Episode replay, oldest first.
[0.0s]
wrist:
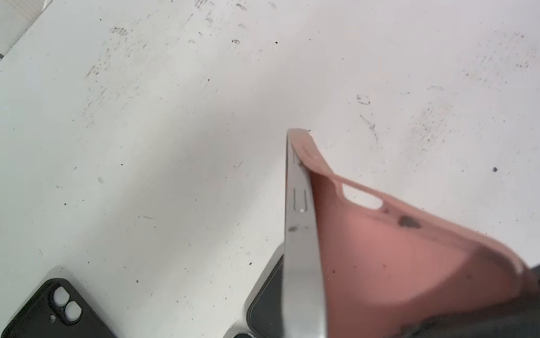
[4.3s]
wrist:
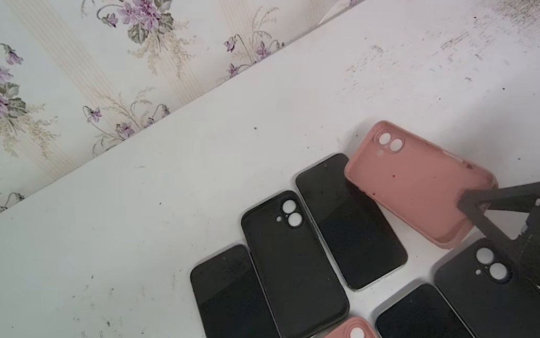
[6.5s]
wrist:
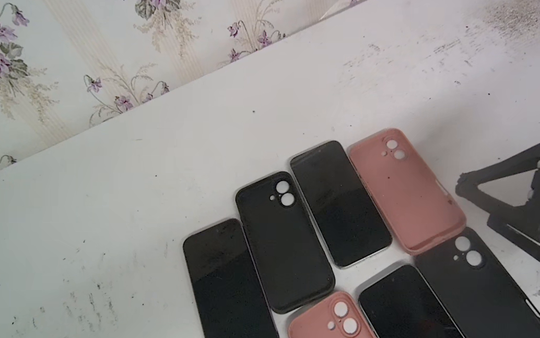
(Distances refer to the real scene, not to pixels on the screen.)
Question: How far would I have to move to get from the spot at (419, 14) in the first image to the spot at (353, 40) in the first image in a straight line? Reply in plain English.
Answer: That's roughly 7.0 cm.

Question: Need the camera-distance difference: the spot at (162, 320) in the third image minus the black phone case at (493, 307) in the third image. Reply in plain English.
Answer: Depth difference is 5.8 cm.

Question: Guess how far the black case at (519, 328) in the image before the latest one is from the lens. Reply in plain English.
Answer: 29.1 cm, roughly.

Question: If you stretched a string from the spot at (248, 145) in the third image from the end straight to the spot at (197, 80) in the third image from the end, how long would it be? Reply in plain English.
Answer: I'd say 8.9 cm.

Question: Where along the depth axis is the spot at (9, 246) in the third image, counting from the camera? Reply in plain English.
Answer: About 46.1 cm.

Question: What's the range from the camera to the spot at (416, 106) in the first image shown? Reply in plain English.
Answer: 32.5 cm or so.

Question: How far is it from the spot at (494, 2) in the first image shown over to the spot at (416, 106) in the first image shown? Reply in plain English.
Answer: They're about 13.3 cm apart.

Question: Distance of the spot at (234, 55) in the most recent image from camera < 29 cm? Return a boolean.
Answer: False

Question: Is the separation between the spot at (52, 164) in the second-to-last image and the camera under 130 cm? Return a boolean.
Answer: True

